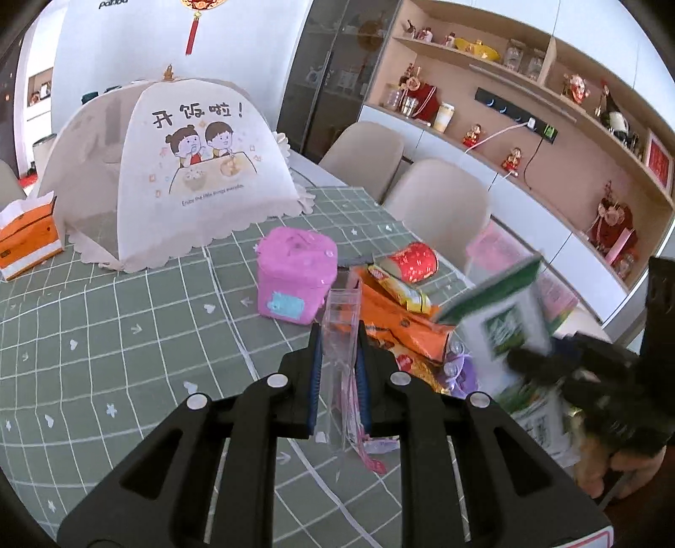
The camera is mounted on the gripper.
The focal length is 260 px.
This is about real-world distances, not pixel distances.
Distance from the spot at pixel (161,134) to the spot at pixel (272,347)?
354 mm

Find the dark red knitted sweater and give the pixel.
Not in this picture

